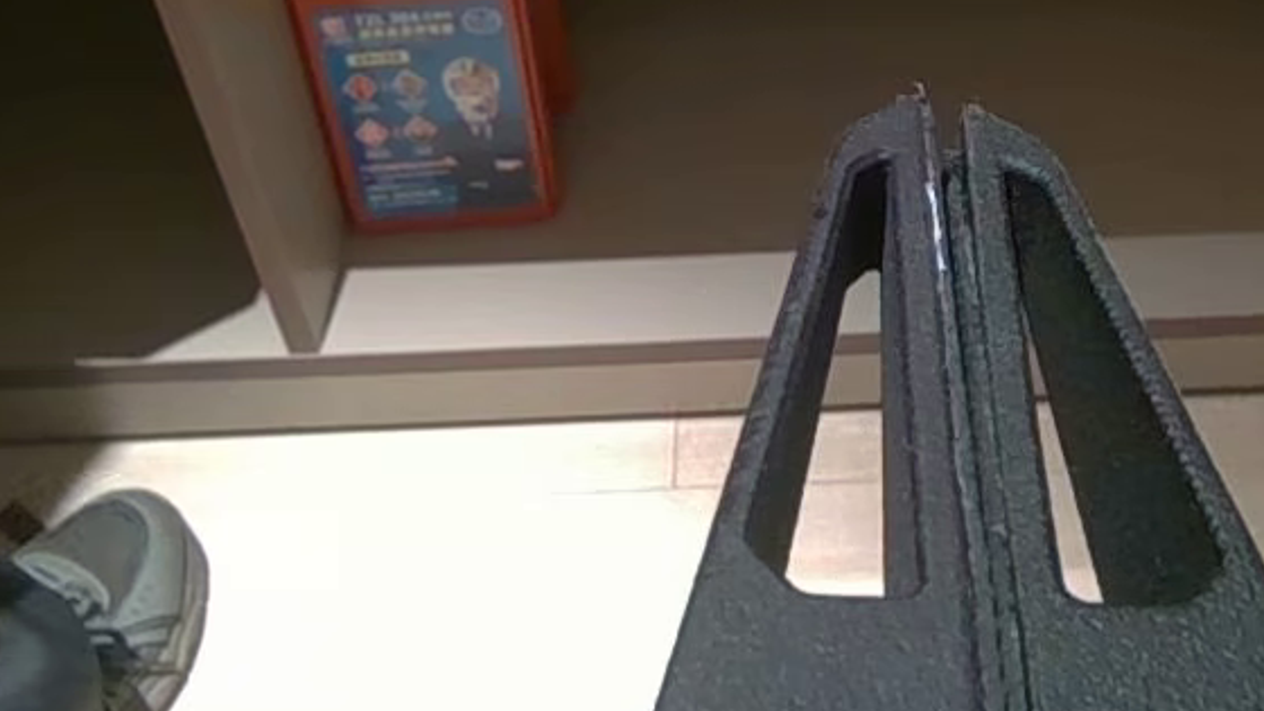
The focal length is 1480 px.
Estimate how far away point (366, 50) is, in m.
0.890
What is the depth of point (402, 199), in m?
0.969
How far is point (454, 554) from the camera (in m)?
0.892
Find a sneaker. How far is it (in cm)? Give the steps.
Pixel: (118, 560)
Endpoints: (84, 506), (175, 695)
Apparent size = sqrt((175 - 84)**2 + (695 - 506)**2) = 210 px
Actual size ~ 12.5 cm
Distance from the camera = focal length * actual size / apparent size = 1480 * 12.5 / 210 = 88.1 cm
